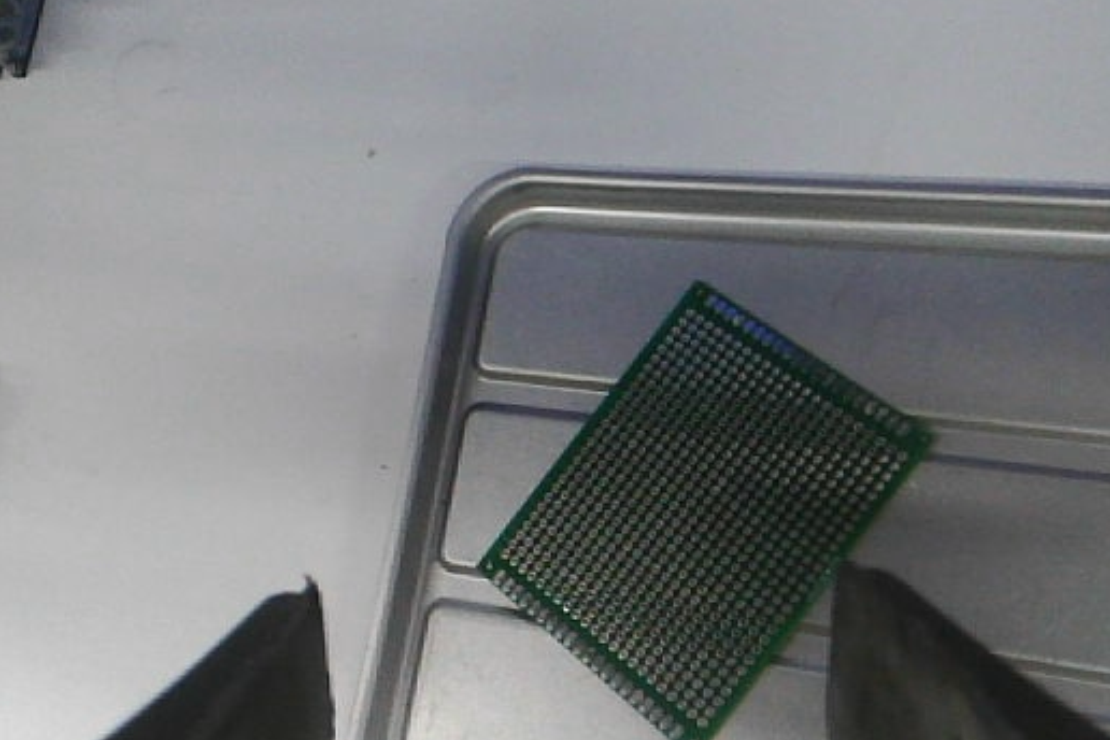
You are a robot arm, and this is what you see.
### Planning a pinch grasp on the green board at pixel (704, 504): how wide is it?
81 mm.

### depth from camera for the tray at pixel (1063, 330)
215 mm.

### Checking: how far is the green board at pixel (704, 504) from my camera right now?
224 mm.

